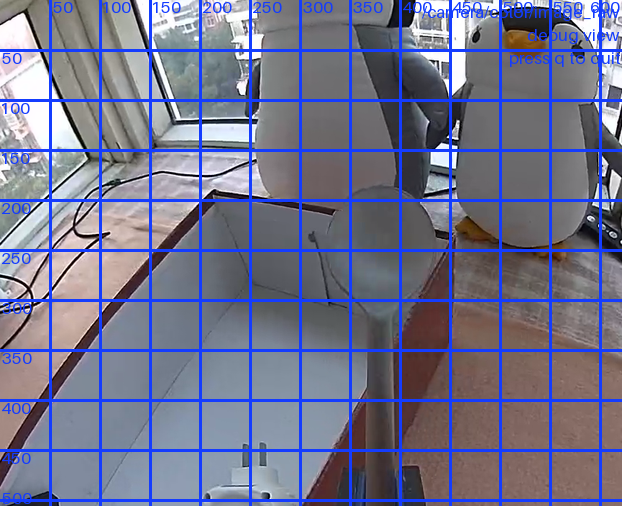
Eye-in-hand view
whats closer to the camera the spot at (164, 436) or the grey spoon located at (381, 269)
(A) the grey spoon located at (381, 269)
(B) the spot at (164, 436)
A
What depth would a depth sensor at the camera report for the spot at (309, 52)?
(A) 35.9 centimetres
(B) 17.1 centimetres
A
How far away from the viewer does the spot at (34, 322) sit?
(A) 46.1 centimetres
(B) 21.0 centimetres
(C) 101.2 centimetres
A
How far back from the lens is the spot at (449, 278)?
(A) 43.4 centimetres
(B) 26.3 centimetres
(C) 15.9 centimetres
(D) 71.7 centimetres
B
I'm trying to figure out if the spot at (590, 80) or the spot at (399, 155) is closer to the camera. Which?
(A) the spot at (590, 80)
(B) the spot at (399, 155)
A
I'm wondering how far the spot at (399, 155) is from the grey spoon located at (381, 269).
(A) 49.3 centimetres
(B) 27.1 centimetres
B
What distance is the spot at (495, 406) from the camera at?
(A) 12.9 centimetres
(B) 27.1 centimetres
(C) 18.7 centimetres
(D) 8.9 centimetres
B
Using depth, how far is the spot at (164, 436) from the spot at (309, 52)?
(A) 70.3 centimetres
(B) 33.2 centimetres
B
